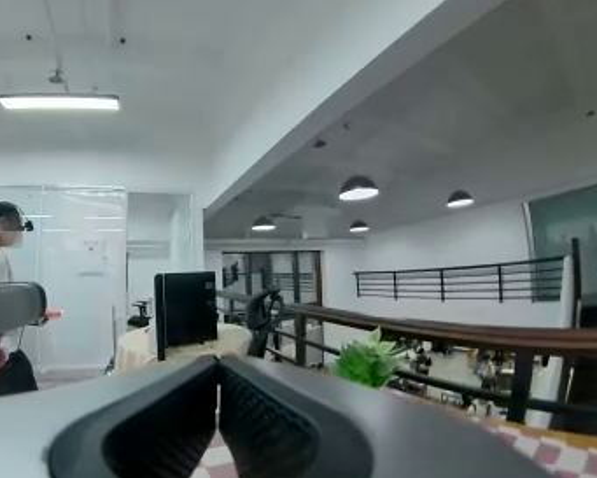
At what distance from the camera does pixel <447, 104> appear?

around 377 centimeters

Which of pixel <119, 281> and pixel <203, 13> is the camera farther from?

pixel <119, 281>

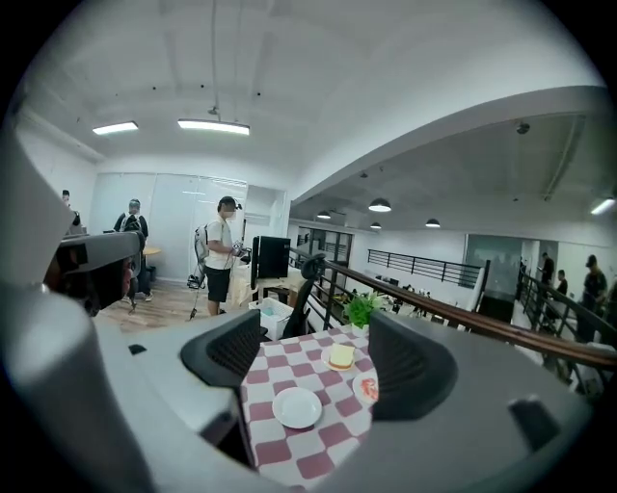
At what distance from the camera does pixel <343, 141> appear?

around 162 centimeters

Which of pixel <230, 282> and pixel <286, 114> is the camera farther from?

pixel <286, 114>

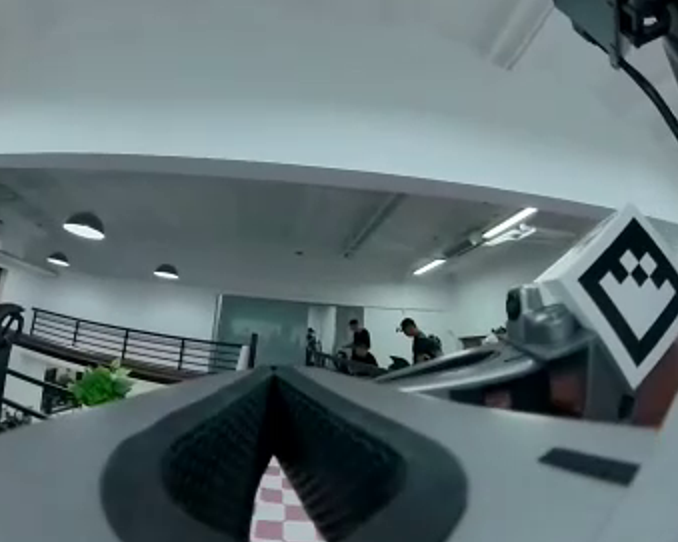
At what distance from the camera does pixel <131, 123> appear?

around 144 centimeters

Which of pixel <281, 265> and pixel <375, 183> is the camera farther from?

pixel <281, 265>

